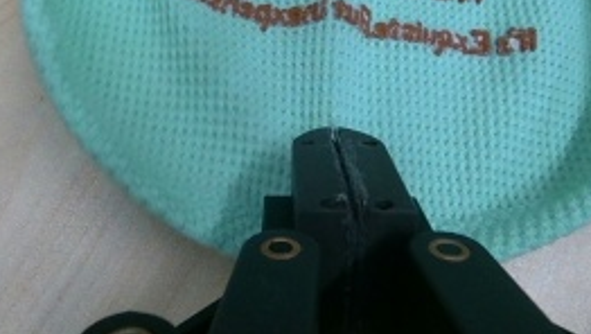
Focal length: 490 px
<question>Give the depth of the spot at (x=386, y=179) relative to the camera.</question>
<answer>I'd say 8.4 centimetres.</answer>
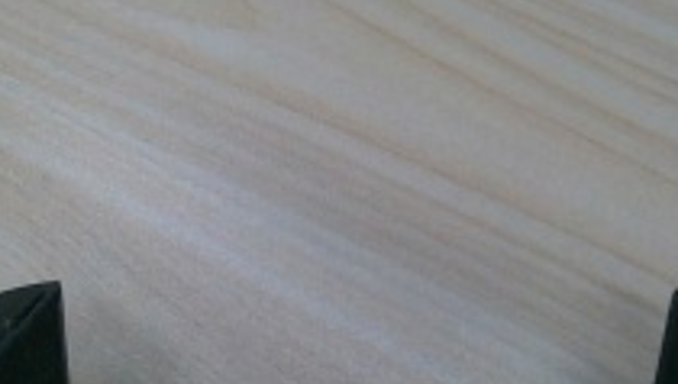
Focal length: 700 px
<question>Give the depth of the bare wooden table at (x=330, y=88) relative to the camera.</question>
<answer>I'd say 13.5 centimetres.</answer>
